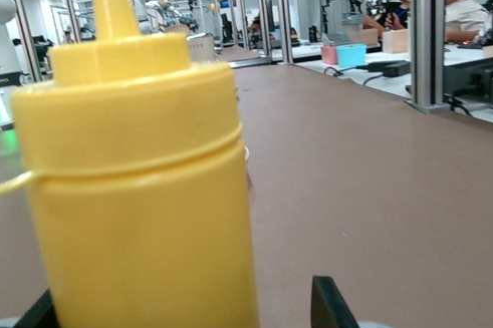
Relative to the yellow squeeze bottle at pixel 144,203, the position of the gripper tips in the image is lower.
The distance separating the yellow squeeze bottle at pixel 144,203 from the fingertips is 0.090 meters.
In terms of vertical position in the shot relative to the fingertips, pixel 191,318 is further down.
